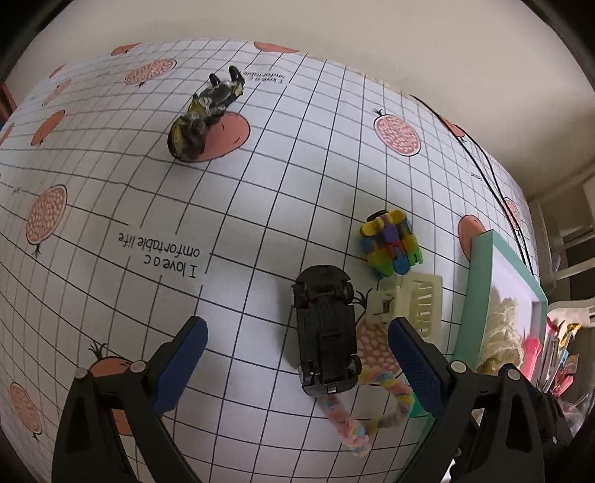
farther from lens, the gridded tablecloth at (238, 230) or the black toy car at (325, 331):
gridded tablecloth
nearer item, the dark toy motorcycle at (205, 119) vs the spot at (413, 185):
dark toy motorcycle at (205, 119)
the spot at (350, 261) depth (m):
0.160
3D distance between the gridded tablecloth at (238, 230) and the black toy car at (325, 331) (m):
0.085
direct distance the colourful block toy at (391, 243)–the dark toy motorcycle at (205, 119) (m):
0.159
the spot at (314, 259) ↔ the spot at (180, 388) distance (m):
0.114
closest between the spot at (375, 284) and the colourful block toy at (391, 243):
colourful block toy at (391, 243)
